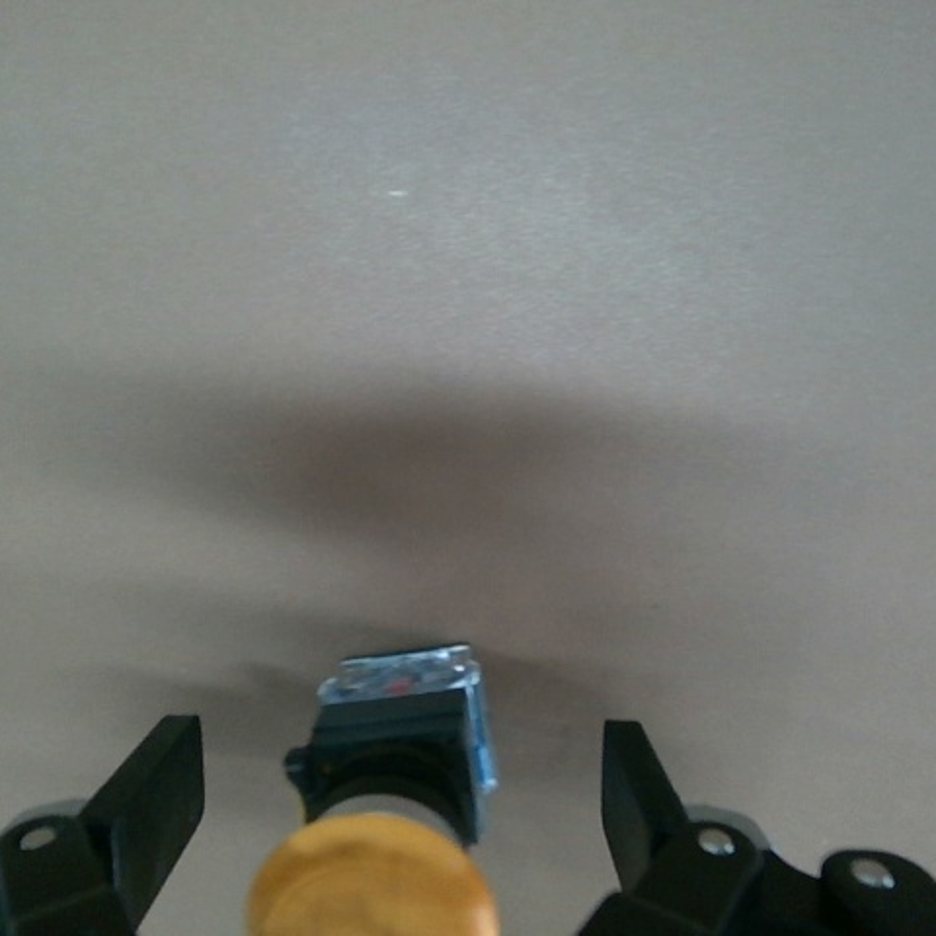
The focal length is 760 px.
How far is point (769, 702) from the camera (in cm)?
18.5
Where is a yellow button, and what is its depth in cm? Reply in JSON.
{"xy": [387, 827], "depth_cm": 11.2}
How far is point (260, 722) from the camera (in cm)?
18.8
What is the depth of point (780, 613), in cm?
18.1
